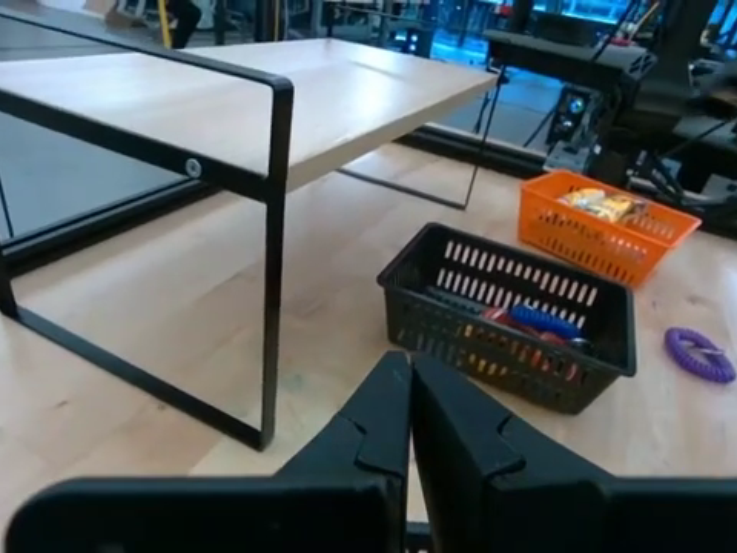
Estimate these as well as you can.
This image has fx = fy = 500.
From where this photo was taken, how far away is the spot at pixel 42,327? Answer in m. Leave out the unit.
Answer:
0.316
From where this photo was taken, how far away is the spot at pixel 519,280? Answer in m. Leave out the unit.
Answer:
0.390
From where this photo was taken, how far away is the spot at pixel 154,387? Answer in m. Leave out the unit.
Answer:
0.292
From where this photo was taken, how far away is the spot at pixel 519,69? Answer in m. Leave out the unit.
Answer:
1.148
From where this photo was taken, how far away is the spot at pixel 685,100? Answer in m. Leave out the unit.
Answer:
0.595
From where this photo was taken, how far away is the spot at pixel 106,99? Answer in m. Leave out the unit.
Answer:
0.243
